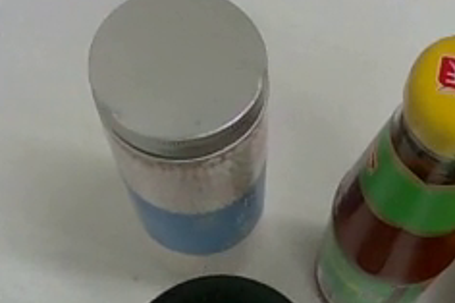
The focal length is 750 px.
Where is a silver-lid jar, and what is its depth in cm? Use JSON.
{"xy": [178, 55], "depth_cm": 23.9}
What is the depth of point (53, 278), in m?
0.369
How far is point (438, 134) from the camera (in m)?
0.198
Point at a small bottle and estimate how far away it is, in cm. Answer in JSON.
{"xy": [409, 199], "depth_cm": 23.5}
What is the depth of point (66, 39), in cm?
40.8
